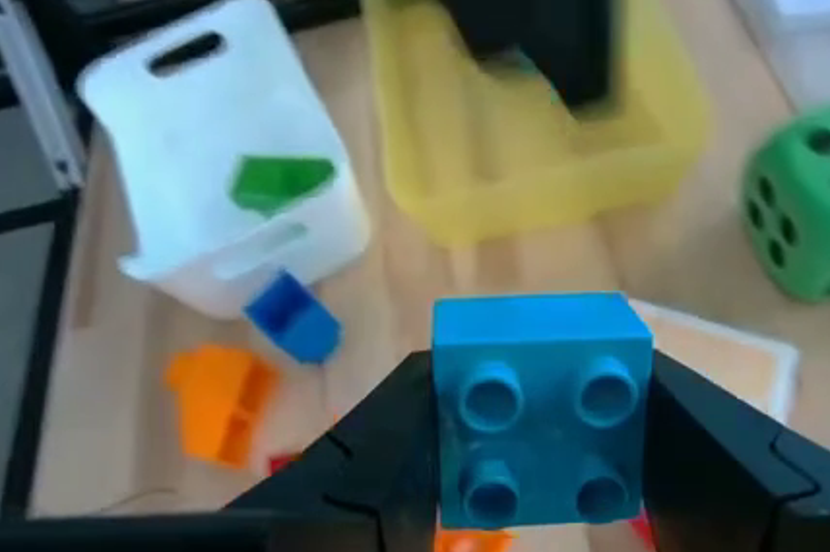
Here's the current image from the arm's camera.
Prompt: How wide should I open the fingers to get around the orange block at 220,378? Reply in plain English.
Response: Somewhere near 2.2 in.

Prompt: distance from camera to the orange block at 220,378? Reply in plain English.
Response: Approximately 14.1 in.

